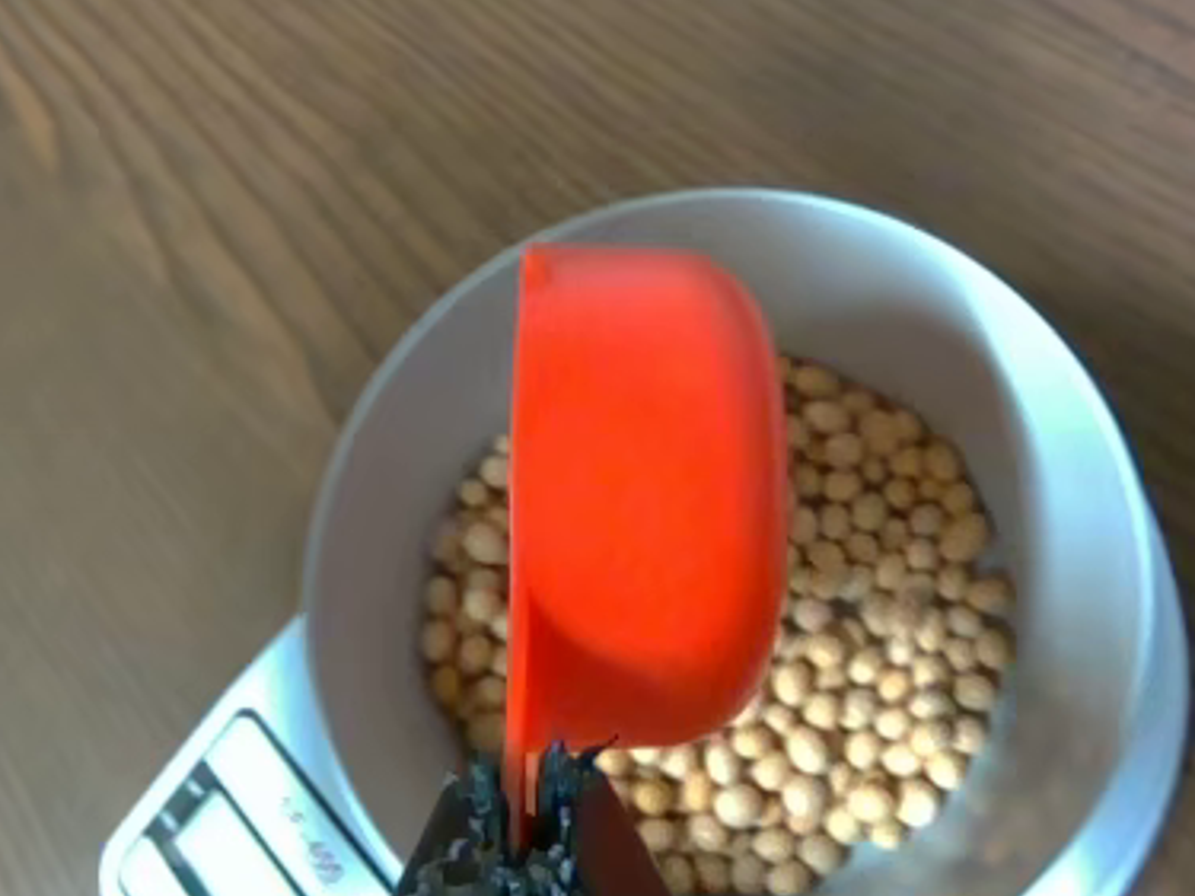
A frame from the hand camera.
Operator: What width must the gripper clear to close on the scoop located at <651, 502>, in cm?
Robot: 2.9 centimeters
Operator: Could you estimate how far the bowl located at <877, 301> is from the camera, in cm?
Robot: 16.2 centimeters
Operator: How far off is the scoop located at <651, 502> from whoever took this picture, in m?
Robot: 0.106 meters
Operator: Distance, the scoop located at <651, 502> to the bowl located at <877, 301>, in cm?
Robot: 7.8 centimeters
